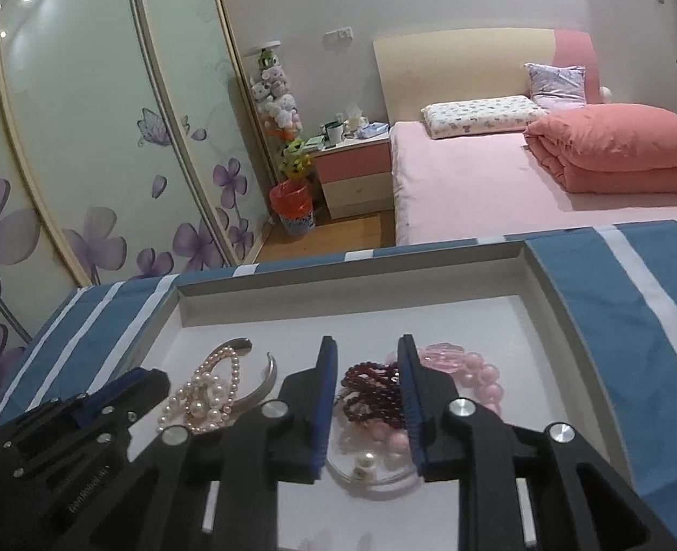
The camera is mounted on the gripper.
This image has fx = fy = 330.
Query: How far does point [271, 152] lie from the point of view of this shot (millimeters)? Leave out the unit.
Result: 2096
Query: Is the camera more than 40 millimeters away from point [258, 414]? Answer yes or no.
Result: Yes.
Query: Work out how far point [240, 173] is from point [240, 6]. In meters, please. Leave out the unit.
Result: 1.170
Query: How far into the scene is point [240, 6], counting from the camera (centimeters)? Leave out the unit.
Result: 156.3
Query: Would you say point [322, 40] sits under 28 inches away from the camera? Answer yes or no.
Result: No.
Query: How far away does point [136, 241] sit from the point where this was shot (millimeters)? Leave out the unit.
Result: 1087
